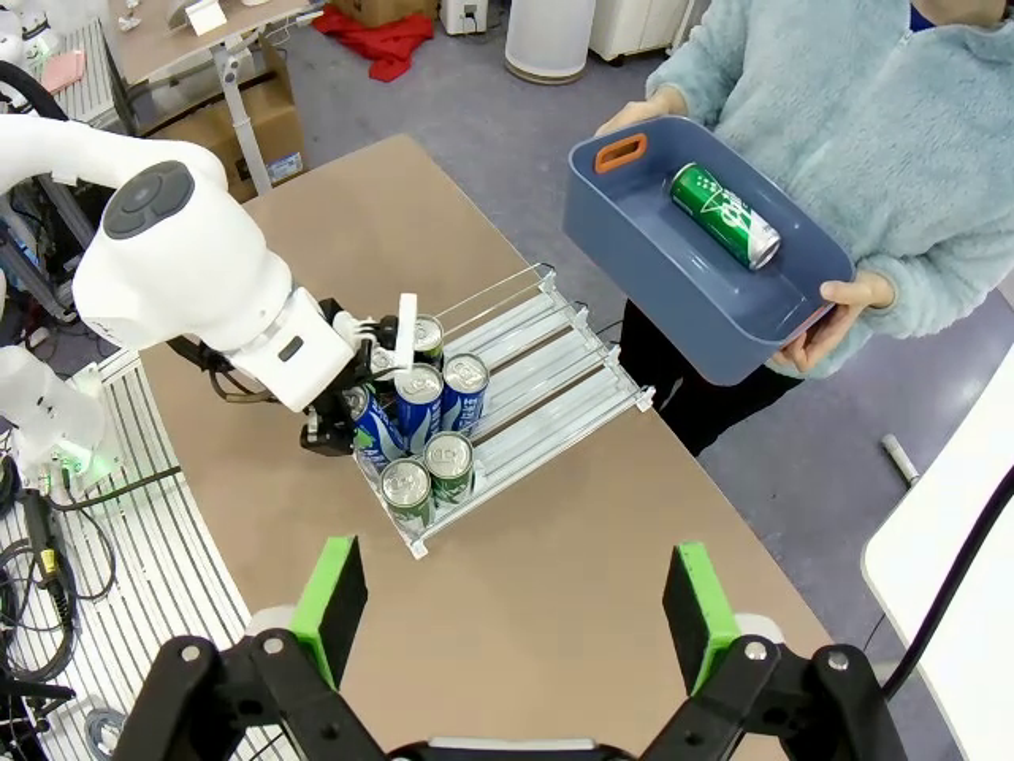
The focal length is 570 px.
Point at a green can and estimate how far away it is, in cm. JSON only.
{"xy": [449, 455], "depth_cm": 58.1}
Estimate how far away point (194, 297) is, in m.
0.337
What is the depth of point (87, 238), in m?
1.523
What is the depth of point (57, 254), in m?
1.554
